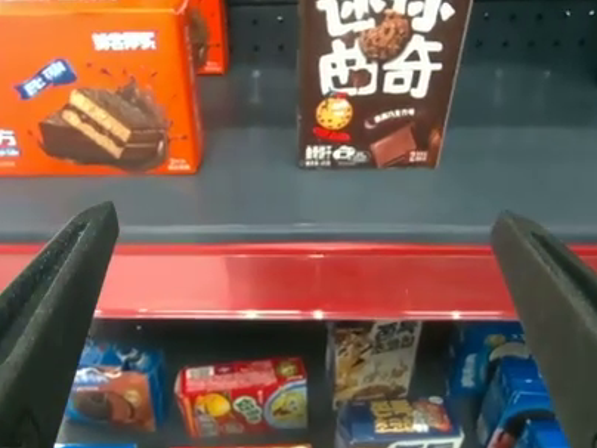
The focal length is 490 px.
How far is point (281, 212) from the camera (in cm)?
27.7
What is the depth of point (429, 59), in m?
0.269
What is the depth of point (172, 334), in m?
0.635
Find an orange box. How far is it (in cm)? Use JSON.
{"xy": [45, 83], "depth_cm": 27.3}
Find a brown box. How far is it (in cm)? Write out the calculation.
Pixel: (381, 25)
Opposite edges: (300, 73), (455, 73)
Size in the image = 455 - 300 = 155 px
True size: about 8.9 cm
Depth = focal length * true size / size in the image = 490 * 8.9 / 155 = 28.1 cm
